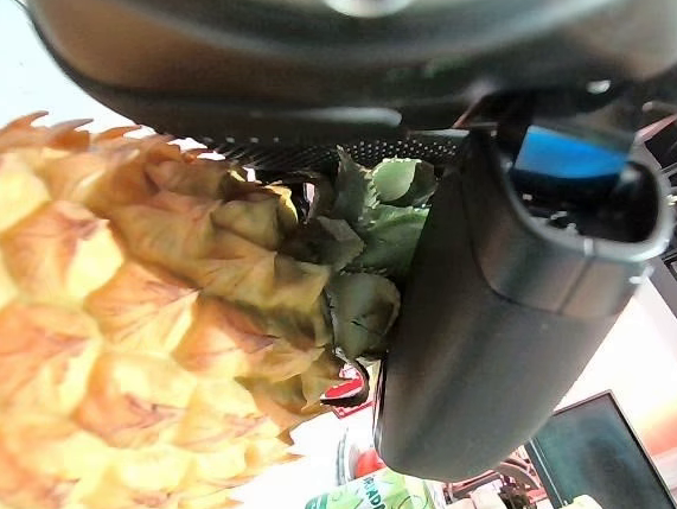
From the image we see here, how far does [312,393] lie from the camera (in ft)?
0.26

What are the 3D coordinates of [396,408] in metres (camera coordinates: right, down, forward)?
(0.013, 0.034, 0.077)

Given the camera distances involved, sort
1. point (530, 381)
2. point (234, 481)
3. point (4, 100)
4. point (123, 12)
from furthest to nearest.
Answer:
point (4, 100) → point (234, 481) → point (530, 381) → point (123, 12)

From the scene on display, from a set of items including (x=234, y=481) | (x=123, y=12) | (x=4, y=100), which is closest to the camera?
(x=123, y=12)

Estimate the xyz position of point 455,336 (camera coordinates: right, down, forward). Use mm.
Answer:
(21, 14, 61)

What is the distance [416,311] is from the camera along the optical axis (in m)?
0.07

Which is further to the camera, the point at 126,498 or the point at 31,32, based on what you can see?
the point at 31,32

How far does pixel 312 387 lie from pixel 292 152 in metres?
0.05

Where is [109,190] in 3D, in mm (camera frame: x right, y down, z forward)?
(-44, -12, 74)

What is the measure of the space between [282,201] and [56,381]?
0.173 ft

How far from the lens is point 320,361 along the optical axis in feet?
0.26

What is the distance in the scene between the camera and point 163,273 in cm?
7.2

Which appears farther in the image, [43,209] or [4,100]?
[4,100]

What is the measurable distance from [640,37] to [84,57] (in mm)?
70

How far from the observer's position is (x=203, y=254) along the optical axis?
0.07m

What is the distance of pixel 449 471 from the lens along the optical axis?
80mm

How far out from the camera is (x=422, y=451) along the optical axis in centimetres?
7.8

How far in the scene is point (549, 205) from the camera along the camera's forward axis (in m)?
0.06

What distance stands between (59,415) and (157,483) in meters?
0.02

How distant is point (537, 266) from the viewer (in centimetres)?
5.0

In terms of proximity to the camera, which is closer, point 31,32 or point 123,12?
point 123,12

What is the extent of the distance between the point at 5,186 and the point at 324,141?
0.06 meters
